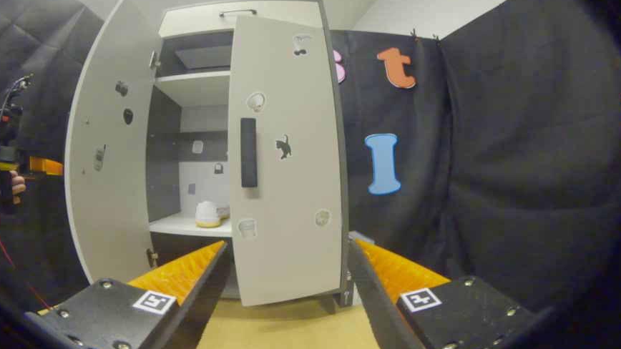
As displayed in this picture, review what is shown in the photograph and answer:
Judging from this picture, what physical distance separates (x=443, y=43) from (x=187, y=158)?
1.650 metres

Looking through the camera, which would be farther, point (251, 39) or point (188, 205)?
point (188, 205)

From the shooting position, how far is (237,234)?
1.445 ft

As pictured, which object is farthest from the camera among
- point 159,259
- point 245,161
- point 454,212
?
point 454,212

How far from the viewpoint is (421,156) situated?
1122 millimetres

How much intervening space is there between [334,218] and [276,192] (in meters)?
0.166

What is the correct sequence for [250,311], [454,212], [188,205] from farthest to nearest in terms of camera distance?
[454,212] → [188,205] → [250,311]

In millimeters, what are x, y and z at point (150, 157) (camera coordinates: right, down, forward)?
(-451, -42, 536)

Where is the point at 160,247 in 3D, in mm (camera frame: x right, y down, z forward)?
(-425, 257, 537)

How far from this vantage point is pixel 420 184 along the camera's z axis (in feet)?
3.719

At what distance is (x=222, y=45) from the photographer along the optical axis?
0.614m

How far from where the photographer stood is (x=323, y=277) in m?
0.531

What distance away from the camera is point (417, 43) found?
1121mm

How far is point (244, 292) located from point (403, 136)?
1052 millimetres

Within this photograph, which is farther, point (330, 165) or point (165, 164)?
point (165, 164)

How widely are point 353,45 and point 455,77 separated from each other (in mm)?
653

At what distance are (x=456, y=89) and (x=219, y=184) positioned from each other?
4.488 feet

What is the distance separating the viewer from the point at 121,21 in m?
0.243

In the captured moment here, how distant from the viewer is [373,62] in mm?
1087

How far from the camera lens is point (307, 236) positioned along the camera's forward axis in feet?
1.687

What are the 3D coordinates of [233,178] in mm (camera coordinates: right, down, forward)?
(-154, 11, 443)

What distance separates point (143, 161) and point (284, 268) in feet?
1.506
